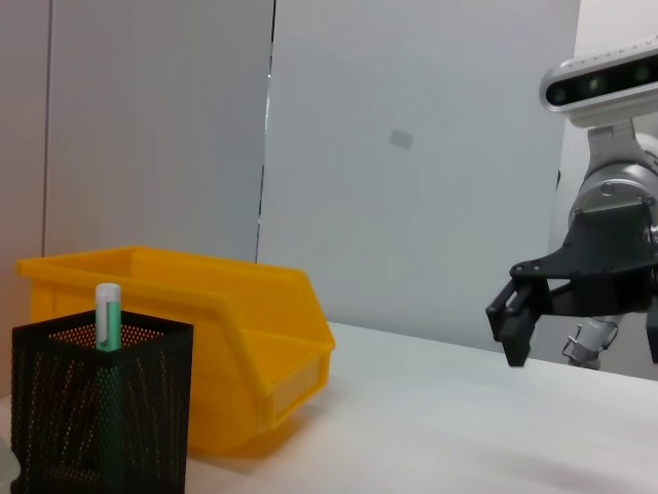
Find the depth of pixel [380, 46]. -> about 84.5cm
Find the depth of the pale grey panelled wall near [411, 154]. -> about 84.9cm
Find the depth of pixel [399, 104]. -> about 84.6cm
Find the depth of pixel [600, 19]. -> about 213.9cm
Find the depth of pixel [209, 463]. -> about 44.3cm
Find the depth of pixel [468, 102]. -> about 82.1cm
